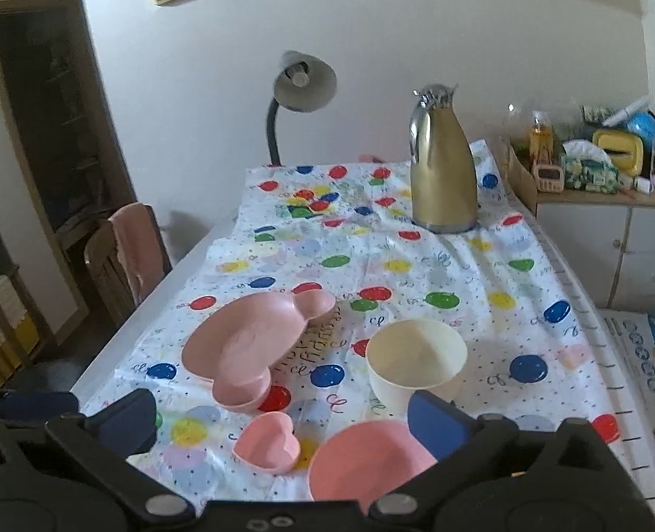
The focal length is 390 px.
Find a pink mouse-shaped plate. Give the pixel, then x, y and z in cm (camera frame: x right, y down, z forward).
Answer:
(250, 344), at (-11.0, 11.1, 54.2)

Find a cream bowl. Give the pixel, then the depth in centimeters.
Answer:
(418, 359), 46.3 centimeters

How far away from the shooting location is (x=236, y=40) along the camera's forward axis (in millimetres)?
1043

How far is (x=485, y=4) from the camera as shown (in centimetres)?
89.2

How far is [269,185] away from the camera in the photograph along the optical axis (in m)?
1.017

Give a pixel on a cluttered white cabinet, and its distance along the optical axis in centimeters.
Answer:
[617,239], 81.9 centimeters

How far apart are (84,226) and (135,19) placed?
2633mm

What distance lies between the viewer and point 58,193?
2653 mm

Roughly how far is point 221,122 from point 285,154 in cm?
23.4

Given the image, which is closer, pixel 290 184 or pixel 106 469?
pixel 106 469

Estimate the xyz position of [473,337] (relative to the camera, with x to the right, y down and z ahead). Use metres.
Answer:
(0.196, 0.090, 0.488)

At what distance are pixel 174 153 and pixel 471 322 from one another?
1136 millimetres

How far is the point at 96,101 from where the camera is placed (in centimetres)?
232.5

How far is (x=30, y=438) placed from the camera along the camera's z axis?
2.38 inches

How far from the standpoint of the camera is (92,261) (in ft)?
3.163

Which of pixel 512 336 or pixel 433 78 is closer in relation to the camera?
pixel 512 336

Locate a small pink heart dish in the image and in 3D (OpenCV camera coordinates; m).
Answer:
(267,449), at (-0.061, 0.194, 0.376)

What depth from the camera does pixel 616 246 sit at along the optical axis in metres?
0.829

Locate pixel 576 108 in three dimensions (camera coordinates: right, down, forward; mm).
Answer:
(784, -502, 966)

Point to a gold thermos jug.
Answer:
(444,165)

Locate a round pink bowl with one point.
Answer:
[365, 464]

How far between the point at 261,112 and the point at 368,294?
0.796 metres

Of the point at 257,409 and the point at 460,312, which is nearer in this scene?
the point at 257,409
